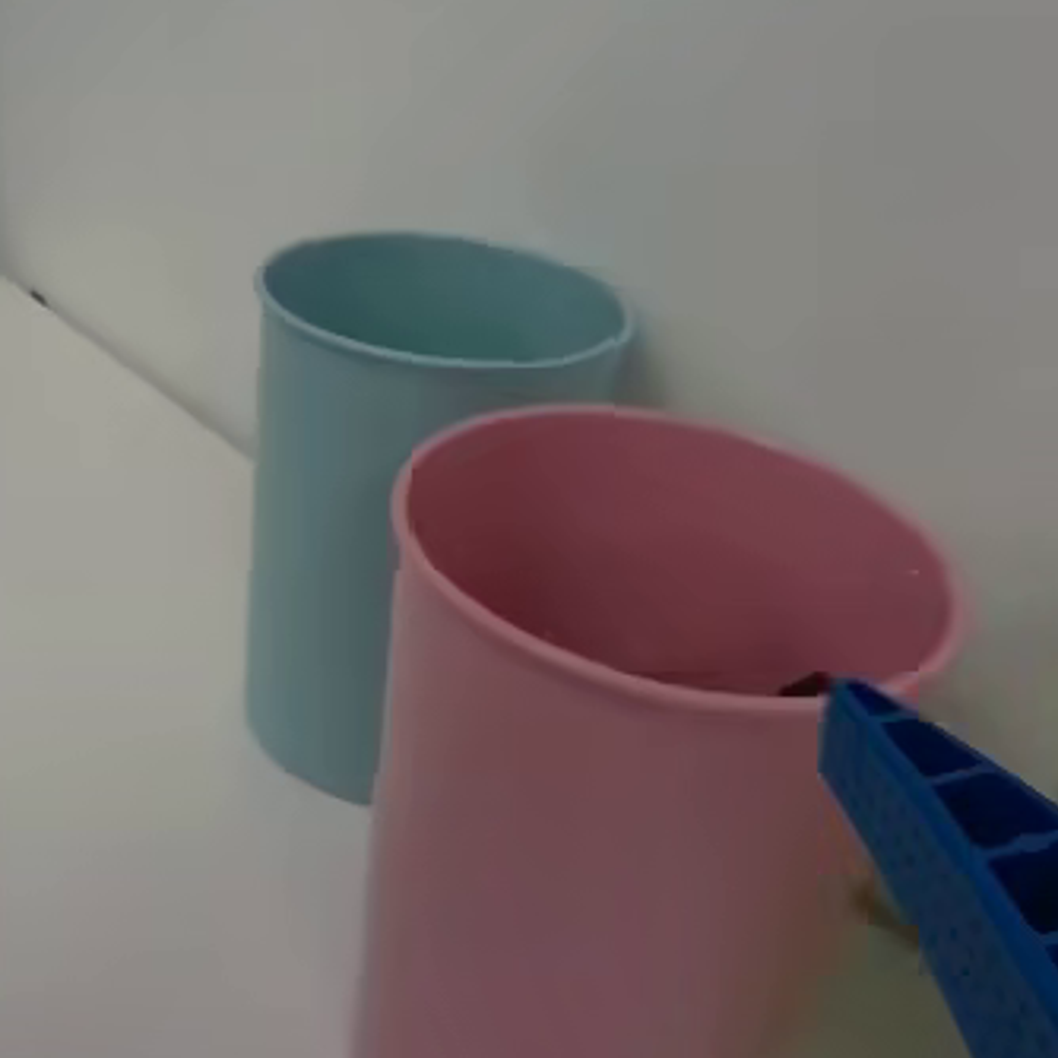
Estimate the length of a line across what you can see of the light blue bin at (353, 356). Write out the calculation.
Real size ≈ 22.4 cm
Edge pixels: (248, 647), (488, 244)
Size in the image = √((488 - 248)² + (647 - 244)²) = 469 px
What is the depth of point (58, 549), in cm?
74.3
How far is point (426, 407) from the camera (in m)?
0.47
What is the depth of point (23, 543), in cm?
74.7
